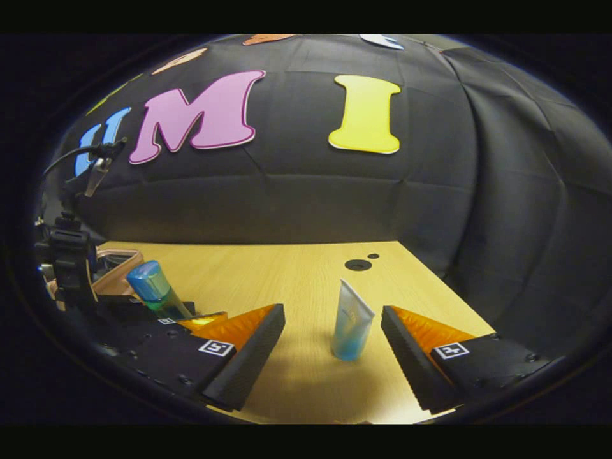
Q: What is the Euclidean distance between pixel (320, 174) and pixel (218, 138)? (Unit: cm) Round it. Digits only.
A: 27
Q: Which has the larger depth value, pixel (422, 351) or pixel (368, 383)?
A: pixel (368, 383)
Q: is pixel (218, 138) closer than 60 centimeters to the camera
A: yes
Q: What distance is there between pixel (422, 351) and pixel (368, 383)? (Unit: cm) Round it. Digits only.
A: 12
